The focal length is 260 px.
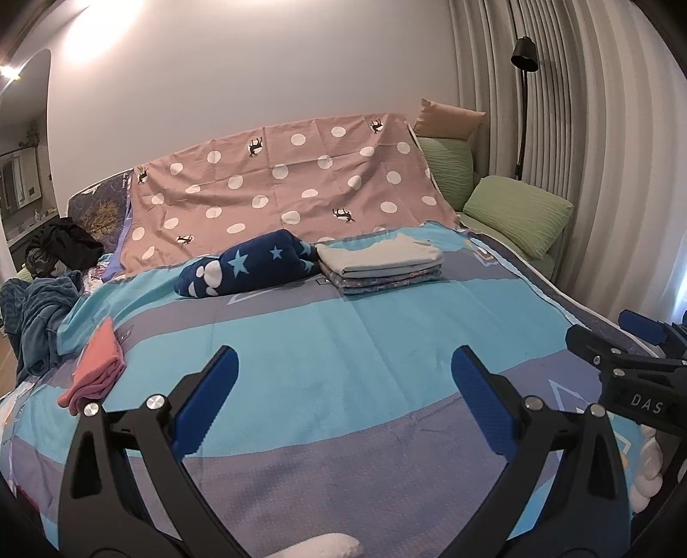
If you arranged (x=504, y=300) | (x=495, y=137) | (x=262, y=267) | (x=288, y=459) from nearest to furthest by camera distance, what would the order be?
1. (x=288, y=459)
2. (x=504, y=300)
3. (x=262, y=267)
4. (x=495, y=137)

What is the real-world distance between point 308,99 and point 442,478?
1492mm

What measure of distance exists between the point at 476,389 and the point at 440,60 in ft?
6.247

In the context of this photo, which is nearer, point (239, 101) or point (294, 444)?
point (294, 444)

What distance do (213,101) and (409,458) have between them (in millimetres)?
1539

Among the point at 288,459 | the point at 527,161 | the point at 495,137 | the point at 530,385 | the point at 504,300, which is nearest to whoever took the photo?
the point at 288,459

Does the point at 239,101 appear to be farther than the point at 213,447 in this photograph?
Yes

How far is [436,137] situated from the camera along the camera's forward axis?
1278 mm

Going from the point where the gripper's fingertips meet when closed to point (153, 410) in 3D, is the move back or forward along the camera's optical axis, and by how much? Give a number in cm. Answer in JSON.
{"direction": "back", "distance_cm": 7.4}

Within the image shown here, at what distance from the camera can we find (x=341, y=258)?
50.3 cm

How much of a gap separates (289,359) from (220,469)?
0.176m

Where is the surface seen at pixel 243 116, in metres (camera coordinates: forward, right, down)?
(1.095, -0.525, -0.802)

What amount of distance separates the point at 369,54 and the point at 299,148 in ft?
2.493

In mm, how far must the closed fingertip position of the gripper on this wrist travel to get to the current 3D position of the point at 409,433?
154

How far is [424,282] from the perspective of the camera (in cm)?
48.8

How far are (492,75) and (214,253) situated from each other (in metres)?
1.653

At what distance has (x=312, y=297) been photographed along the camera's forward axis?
0.473 m

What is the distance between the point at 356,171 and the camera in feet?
3.615

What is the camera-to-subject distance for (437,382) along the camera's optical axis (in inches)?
10.50

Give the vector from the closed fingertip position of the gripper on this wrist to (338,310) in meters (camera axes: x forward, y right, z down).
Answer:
(0.295, -0.013, 0.024)

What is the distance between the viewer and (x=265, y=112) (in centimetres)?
112.0

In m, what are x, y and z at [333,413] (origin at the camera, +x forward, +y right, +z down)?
(0.247, -0.013, 0.144)

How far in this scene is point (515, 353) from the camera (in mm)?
288

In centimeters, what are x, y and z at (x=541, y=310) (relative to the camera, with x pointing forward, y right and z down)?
(38.9, 35.9, 6.6)

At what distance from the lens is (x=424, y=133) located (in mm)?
1263

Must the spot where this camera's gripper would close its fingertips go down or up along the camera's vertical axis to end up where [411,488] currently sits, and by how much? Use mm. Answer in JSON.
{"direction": "down", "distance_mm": 141}

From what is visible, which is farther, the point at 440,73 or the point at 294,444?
the point at 440,73
